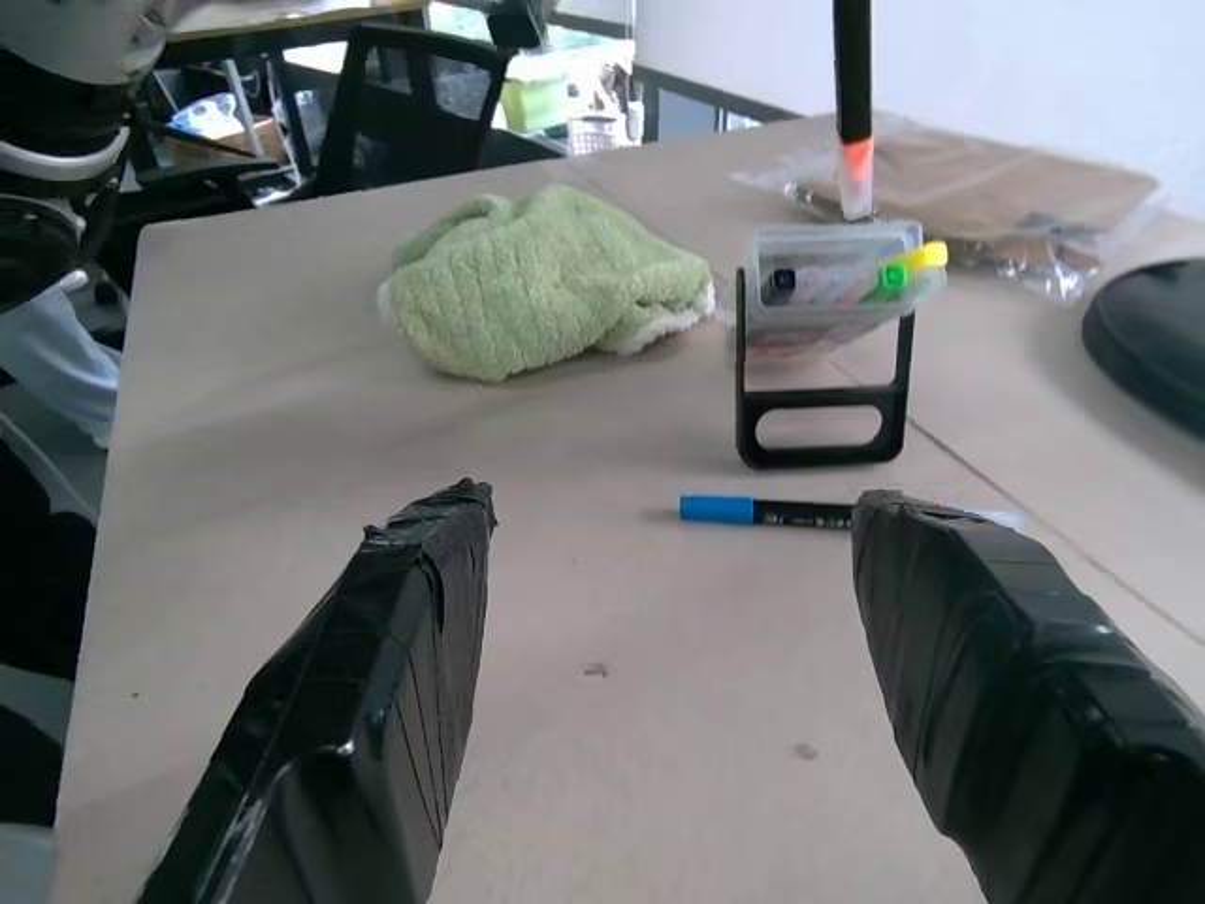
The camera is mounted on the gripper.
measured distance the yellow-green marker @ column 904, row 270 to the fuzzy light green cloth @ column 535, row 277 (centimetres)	19
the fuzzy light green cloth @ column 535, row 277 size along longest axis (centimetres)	18
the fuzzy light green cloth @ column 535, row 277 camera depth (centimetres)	40
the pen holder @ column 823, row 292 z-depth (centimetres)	29
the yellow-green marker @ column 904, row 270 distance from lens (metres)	0.27
